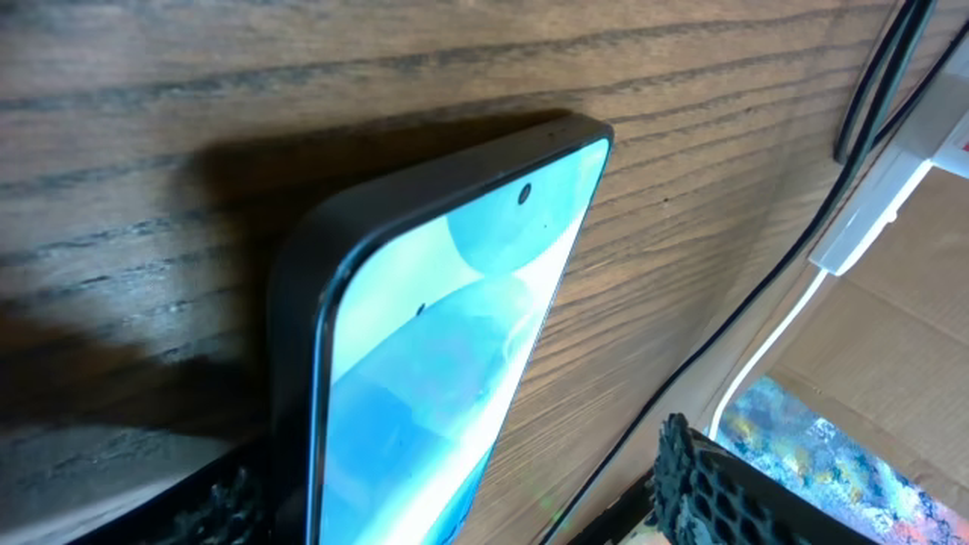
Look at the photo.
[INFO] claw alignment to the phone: left 7 mm and up 45 mm
